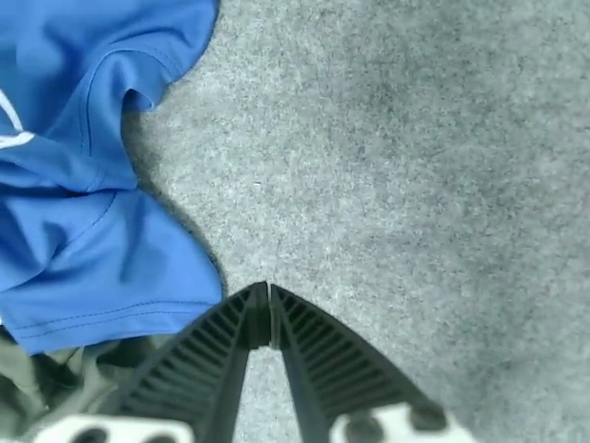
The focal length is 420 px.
farther of the point at (23,269) and the point at (382,37) - The point at (382,37)
the point at (34,418) distance to camera - 0.230 metres
shallower of the point at (427,269) and the point at (262,301) - The point at (262,301)
range the point at (145,159) to the point at (427,269) - 0.171 metres
camera depth of the point at (145,159) - 0.233 metres
